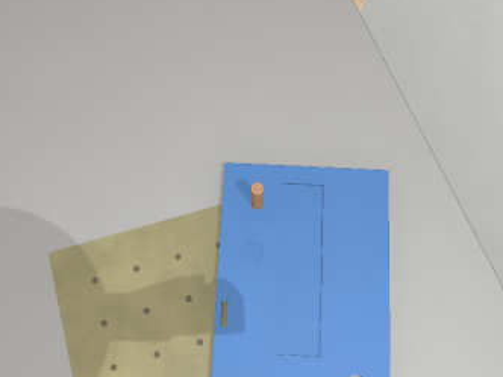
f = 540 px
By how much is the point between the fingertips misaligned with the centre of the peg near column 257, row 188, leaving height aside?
14.3 cm

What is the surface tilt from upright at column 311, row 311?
89 deg

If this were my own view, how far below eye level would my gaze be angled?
76 deg

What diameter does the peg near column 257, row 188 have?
1.0 cm

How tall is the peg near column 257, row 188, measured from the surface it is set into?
6.2 cm

